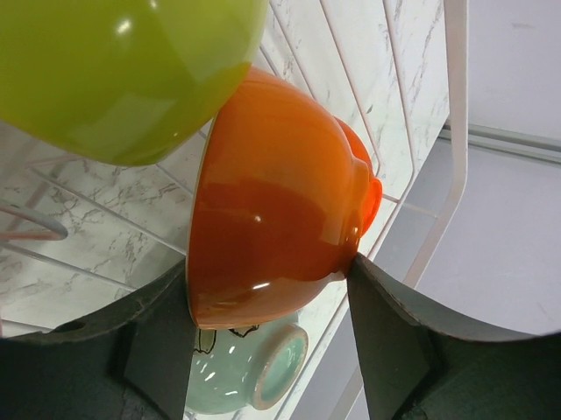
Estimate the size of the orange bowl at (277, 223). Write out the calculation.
Actual size ≈ 8.8 cm
Edges: (257, 324), (302, 93)
Size in pixels = √((302 − 257)² + (324 − 93)²) = 235 px
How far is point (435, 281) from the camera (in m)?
0.53
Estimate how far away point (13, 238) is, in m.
0.15
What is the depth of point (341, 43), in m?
0.27
